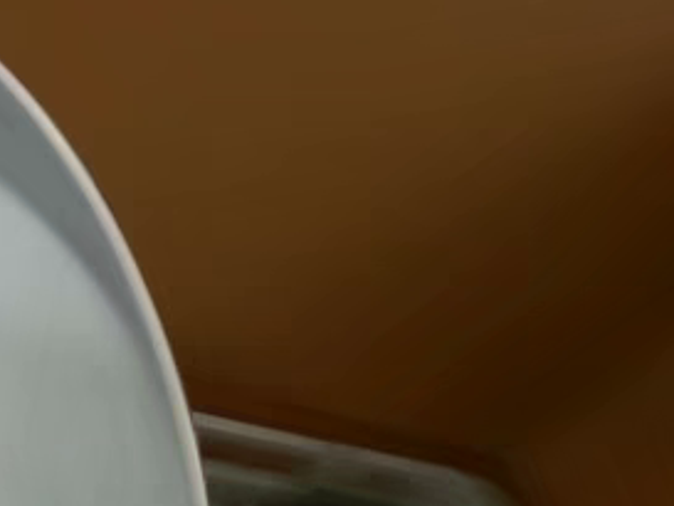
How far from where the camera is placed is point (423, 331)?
0.70 meters

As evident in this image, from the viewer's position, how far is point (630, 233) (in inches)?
26.55

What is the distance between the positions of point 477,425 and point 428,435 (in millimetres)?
50

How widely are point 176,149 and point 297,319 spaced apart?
204 millimetres

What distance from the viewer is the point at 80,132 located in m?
0.48

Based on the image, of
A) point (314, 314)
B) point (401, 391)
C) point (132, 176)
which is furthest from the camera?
point (401, 391)

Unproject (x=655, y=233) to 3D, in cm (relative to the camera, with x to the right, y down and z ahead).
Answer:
(24.7, -1.5, 68.3)

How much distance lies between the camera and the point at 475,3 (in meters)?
0.49

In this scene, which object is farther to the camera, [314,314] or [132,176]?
[314,314]

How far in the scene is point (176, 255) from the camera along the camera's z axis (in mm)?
573

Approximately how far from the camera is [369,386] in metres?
0.74

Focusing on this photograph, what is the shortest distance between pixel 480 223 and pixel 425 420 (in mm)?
262

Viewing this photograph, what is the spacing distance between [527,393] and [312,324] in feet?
0.85

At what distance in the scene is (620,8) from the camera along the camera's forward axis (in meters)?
0.52

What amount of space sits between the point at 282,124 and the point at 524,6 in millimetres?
158

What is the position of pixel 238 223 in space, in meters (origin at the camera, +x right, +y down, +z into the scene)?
(-0.072, -0.021, 0.566)

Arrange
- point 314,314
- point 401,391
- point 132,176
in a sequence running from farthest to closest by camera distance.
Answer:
point 401,391 → point 314,314 → point 132,176

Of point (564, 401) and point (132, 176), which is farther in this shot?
point (564, 401)

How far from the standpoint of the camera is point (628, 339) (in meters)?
0.76

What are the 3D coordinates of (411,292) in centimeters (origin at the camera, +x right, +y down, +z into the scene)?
(5.6, 3.2, 66.4)

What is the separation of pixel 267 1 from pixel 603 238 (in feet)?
1.16

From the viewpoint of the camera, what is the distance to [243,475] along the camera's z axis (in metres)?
0.56
